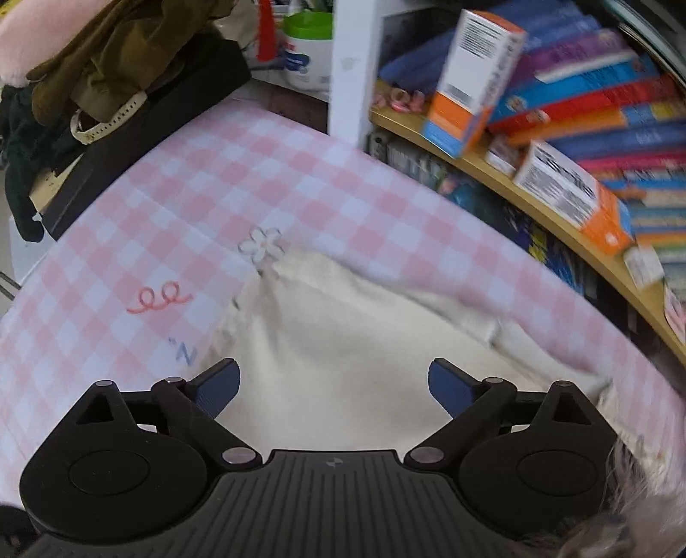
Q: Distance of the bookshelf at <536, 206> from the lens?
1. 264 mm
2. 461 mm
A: 1
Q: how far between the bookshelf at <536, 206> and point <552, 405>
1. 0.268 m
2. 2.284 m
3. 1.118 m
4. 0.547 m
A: 1
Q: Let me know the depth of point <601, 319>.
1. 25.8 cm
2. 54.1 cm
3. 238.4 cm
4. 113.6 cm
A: 1
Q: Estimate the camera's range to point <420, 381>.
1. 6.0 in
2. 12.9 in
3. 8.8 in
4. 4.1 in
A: 3
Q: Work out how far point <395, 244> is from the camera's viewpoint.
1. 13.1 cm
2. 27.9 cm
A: 2
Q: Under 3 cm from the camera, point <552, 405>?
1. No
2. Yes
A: 1
